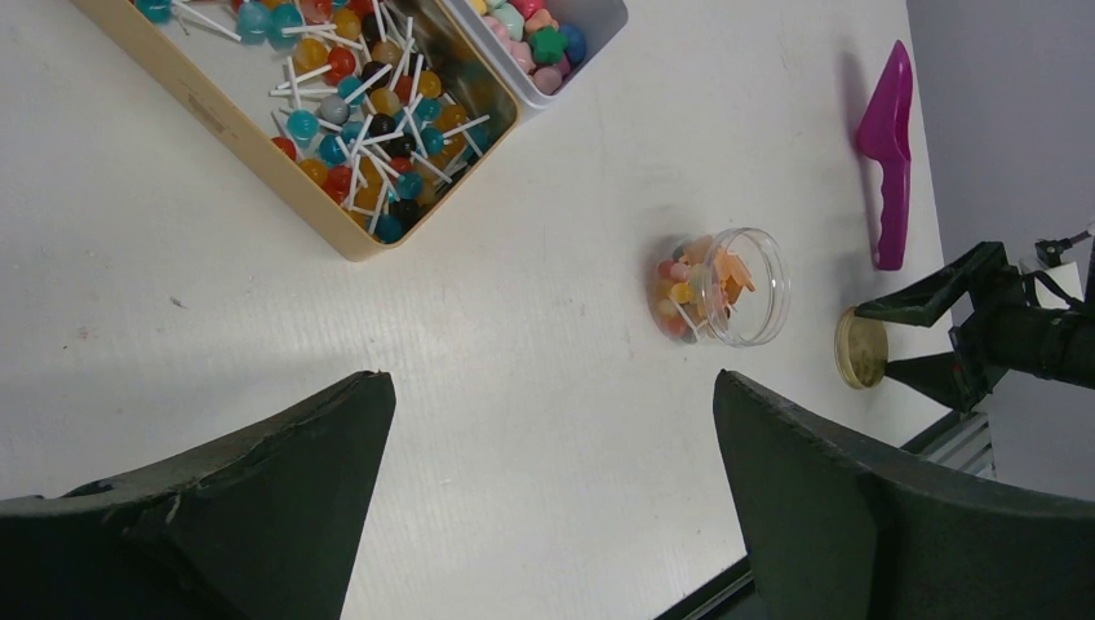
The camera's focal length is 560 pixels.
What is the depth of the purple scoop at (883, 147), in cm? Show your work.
Actual size ~ 20.2 cm
Endpoints: (881, 269), (885, 67)
Apparent size = sqrt((885 - 881)**2 + (269 - 67)**2) = 202 px
Distance = focal length * actual size / apparent size = 560 * 20.2 / 202 = 56.0 cm
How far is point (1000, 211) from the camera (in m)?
0.708
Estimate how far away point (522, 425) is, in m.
0.344
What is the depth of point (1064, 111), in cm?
64.5
